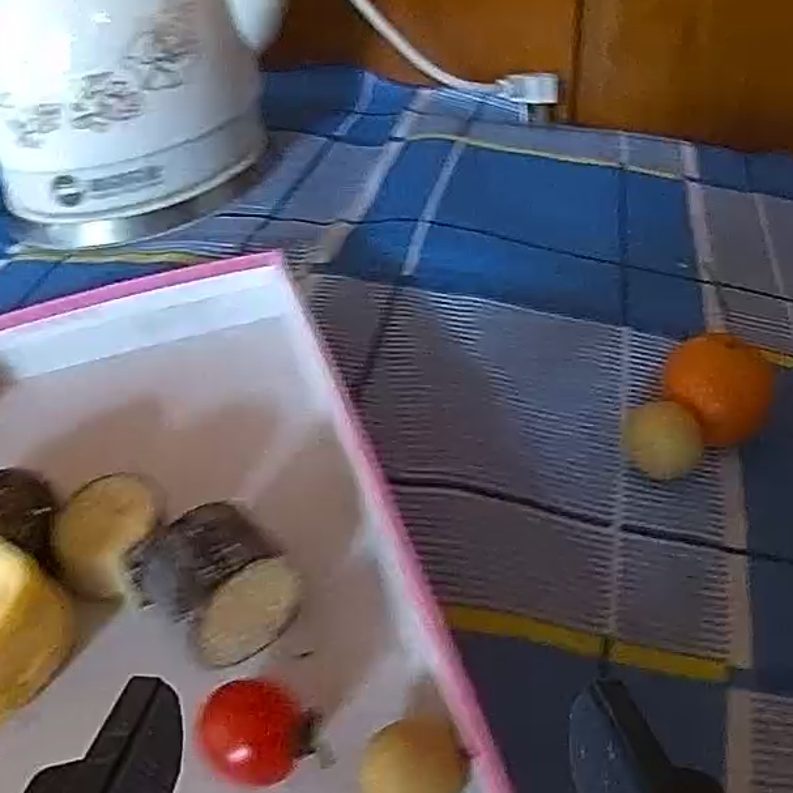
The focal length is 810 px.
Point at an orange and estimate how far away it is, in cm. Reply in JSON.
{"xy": [716, 375], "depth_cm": 25.2}
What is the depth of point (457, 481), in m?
0.256
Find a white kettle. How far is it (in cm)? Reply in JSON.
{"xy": [114, 92], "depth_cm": 32.0}
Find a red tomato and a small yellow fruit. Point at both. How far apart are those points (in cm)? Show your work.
Red tomato: at (251, 723), depth ~ 17.4 cm
Small yellow fruit: at (665, 446), depth ~ 24.5 cm
Difference in the image plane ~ 13.8 cm
Depth difference = 24.5 - 17.4 = 7.1 cm
Total distance = sqrt(difference in the image plane**2 + depth difference**2) = sqrt(13.8**2 + 7.1**2) = 15.5 cm
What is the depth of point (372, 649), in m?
0.211
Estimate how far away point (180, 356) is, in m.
0.301
